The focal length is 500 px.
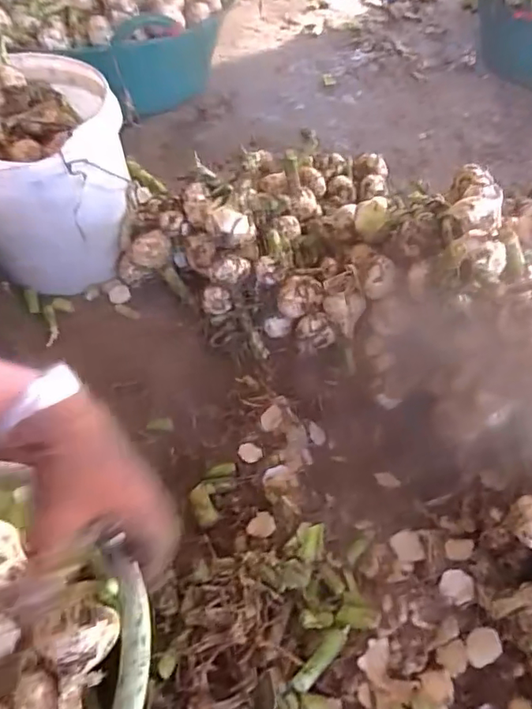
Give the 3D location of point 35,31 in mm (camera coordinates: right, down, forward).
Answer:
(-377, -554, 940)

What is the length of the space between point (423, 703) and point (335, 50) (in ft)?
4.473

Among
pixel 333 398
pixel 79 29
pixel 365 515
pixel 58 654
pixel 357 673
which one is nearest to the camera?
pixel 58 654

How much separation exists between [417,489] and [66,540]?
379mm

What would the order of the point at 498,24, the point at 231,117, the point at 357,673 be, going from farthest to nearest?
the point at 498,24 > the point at 231,117 > the point at 357,673

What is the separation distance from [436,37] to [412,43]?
3.73 inches

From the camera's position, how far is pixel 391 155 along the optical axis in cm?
99.3

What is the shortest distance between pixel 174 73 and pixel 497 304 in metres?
0.845

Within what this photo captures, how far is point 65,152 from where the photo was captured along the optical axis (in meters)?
0.636

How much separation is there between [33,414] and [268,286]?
397mm

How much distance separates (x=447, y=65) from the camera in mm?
1193

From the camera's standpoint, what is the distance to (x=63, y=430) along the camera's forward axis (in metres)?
0.341

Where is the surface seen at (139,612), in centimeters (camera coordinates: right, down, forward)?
(-9.3, 20.4, 42.7)

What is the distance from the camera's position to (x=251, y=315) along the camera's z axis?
0.704m

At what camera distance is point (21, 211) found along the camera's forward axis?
2.193ft

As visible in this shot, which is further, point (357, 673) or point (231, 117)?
point (231, 117)

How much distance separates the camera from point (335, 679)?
46.8cm

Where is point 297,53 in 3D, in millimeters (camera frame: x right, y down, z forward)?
(90, -741, 1231)

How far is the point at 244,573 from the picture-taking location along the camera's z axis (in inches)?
19.89

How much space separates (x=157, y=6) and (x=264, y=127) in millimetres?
275

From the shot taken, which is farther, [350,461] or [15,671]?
[350,461]

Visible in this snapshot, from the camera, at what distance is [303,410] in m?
0.679

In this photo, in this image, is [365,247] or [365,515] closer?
[365,515]
